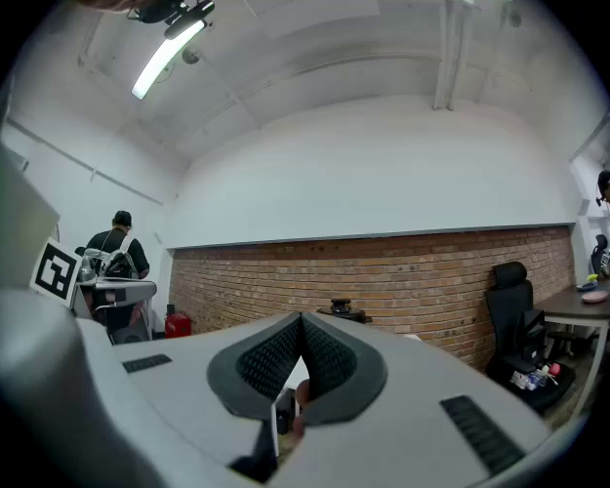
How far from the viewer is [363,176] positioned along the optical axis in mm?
1019

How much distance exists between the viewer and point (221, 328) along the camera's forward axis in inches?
50.12

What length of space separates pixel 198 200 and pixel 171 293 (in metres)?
1.479

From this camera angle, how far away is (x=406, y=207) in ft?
2.812

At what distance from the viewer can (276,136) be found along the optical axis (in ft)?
4.993

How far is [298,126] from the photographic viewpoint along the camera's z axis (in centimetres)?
145.2

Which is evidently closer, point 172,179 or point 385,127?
point 385,127

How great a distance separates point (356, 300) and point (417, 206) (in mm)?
753

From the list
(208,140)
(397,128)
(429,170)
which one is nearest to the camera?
(429,170)

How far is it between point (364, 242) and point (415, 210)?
413mm

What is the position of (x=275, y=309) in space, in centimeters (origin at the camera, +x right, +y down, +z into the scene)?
(-23.6, 53.6, 113.6)

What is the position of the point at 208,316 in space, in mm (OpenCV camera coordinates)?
(-1059, 806, 1369)

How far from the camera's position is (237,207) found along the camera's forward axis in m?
1.392

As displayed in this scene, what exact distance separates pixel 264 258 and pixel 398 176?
1.282m

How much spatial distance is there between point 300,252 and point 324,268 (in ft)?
0.798

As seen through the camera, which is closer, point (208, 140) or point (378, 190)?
point (378, 190)

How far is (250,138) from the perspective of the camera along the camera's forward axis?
171.9 cm

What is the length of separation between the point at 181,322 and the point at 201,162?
2530mm

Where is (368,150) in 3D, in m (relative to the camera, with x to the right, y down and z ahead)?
(0.532, -0.777, 1.062)

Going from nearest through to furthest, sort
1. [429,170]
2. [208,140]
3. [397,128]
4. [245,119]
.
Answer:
[429,170] < [397,128] < [245,119] < [208,140]

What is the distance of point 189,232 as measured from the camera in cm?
162.9

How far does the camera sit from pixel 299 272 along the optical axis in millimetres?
1154

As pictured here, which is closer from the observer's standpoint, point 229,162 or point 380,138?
point 380,138
